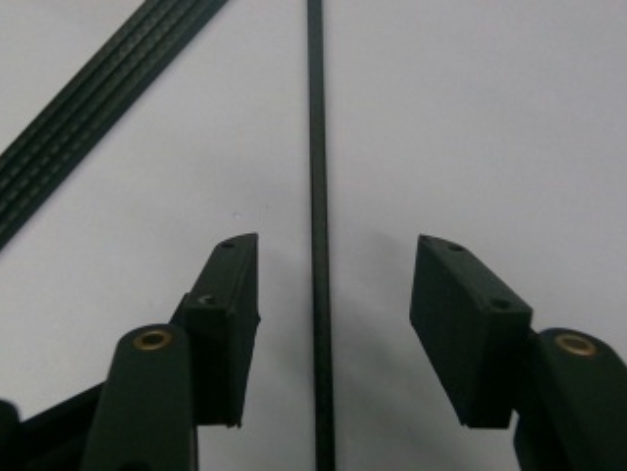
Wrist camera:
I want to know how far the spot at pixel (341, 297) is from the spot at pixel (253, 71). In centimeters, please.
9.1
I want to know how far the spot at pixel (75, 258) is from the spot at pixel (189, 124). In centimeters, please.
5.9
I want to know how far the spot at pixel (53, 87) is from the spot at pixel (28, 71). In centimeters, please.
1.4
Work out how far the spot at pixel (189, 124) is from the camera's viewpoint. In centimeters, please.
14.9
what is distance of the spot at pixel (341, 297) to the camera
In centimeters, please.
12.8
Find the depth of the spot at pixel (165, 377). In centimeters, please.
5.7
